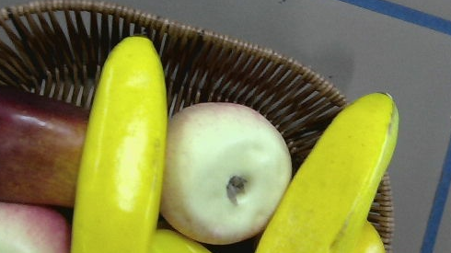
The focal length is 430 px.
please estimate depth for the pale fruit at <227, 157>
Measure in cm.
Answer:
21.5 cm
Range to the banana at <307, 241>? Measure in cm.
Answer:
19.6 cm
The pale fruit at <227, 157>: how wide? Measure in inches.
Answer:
2.6 in
